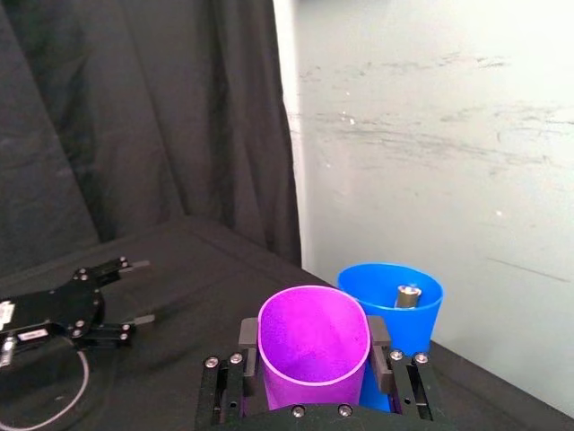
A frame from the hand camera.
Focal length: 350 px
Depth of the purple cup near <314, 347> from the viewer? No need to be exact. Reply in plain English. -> Approximately 18 centimeters.
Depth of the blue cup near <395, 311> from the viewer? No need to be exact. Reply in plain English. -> Approximately 19 centimeters.
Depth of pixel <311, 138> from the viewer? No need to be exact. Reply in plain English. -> Approximately 89 centimeters.
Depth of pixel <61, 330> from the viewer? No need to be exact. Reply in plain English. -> Approximately 34 centimeters.
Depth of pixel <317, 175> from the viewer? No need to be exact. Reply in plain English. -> Approximately 93 centimeters.
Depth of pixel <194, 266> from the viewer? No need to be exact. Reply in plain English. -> Approximately 64 centimeters.
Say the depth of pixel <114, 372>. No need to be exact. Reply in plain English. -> The depth is 42 centimeters.
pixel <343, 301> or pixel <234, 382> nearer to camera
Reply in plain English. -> Pixel <234, 382> is closer to the camera.
